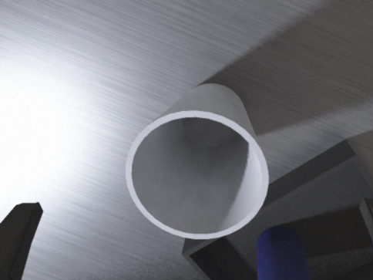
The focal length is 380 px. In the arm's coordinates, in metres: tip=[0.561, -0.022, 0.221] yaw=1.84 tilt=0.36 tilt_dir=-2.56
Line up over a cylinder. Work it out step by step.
Cylinder: pixel (282, 264)
Going straight down, the gripper lands at: (222, 98)
Error right in the image ≈ 0.042 m
Error up in the image ≈ -0.109 m
Image right, in the arm's axes = (cos(yaw), sin(yaw)) = (cos(1.84), sin(1.84)) = (-0.266, 0.964)
Image up, in the arm's axes = (-sin(yaw), cos(yaw)) = (-0.964, -0.266)
Move = error right * image right + error up * image up = 0.042 * (-0.266, 0.964) + (-0.109) * (-0.964, -0.266) = (0.094, 0.069) m
New position = tip + move = (0.561, -0.022) + (0.094, 0.069) = (0.655, 0.047) m
Length of the move = sqrt(0.094^2 + 0.069^2) = 0.117 m
Lined up to begin with (within 0.02 m)? 0.117 >= 0.02, so no
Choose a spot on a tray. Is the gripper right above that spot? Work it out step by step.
Tray: pixel (314, 221)
Going straight down, the gripper lands at: (222, 98)
Error right in the image ≈ 0.071 m
Error up in the image ≈ -0.105 m
Image right, in the arm's axes = (cos(yaw), sin(yaw)) = (cos(1.84), sin(1.84)) = (-0.266, 0.964)
Image up, in the arm's axes = (-sin(yaw), cos(yaw)) = (-0.964, -0.266)
Move = error right * image right + error up * image up = 0.071 * (-0.266, 0.964) + (-0.105) * (-0.964, -0.266) = (0.082, 0.096) m
New position = tip + move = (0.561, -0.022) + (0.082, 0.096) = (0.643, 0.074) m
Length of the move = sqrt(0.082^2 + 0.096^2) = 0.126 m
Lined up (within 0.02 m)? 0.126 >= 0.02, so no
